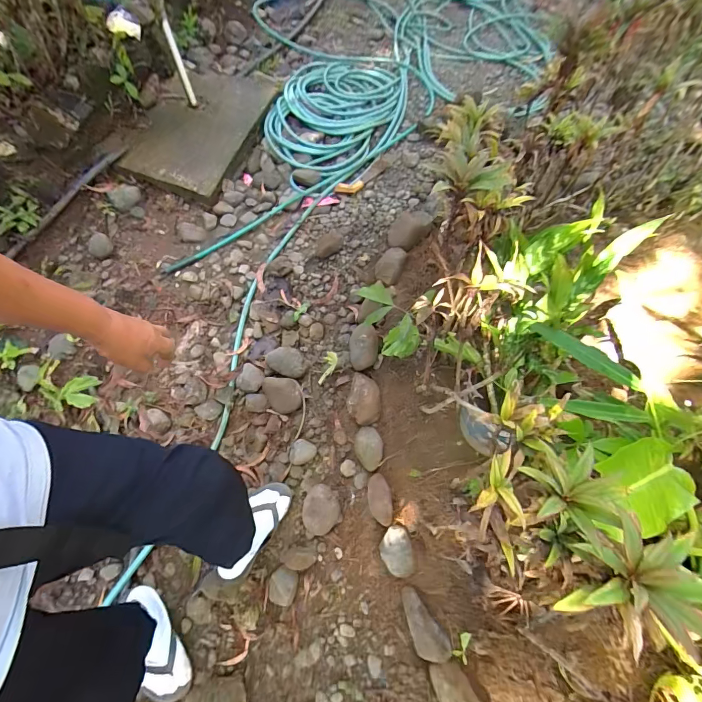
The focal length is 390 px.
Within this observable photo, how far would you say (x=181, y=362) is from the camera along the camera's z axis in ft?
3.71

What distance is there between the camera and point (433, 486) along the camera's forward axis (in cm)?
94.6

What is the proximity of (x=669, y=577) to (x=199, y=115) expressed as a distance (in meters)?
1.84

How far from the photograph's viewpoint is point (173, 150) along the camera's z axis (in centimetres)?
145.7

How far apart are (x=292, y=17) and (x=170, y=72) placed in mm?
762

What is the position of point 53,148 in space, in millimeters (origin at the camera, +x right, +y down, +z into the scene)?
(-970, -662, 1249)

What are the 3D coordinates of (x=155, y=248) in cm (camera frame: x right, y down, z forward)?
(-67.1, -35.1, 132.0)

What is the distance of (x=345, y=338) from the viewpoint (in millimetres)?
1180

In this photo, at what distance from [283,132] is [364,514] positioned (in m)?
1.46

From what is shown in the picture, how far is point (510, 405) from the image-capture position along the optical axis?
0.48m

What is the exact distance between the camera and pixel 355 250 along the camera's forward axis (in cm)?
133.3

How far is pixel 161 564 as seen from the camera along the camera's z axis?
95.4 centimetres

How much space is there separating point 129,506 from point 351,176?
138.7 centimetres

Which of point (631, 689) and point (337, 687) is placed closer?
point (631, 689)

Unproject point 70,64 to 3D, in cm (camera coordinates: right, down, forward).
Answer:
(-92.1, -94.3, 125.7)

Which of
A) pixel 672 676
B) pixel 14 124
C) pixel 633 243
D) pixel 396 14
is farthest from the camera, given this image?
pixel 396 14

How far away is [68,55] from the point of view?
4.224 ft

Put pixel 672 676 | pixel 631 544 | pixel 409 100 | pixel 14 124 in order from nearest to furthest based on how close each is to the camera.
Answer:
pixel 631 544 < pixel 672 676 < pixel 14 124 < pixel 409 100

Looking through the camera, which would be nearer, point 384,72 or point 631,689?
point 631,689

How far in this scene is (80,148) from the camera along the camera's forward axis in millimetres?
1305

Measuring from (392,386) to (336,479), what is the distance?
0.29 meters

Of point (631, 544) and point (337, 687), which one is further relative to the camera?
point (337, 687)

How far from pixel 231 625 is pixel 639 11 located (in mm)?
1710
